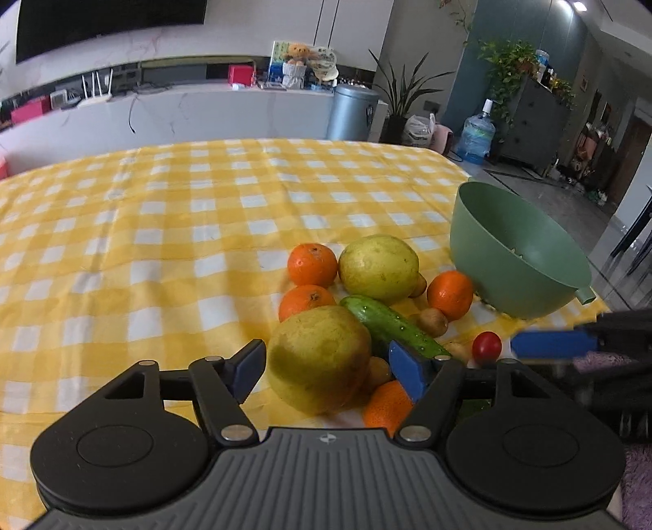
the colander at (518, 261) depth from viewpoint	23.2 cm
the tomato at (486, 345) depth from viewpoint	23.0 cm
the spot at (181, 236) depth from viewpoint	28.8 cm
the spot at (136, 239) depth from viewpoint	26.8 cm
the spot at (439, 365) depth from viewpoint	9.8 cm
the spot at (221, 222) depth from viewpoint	31.7 cm
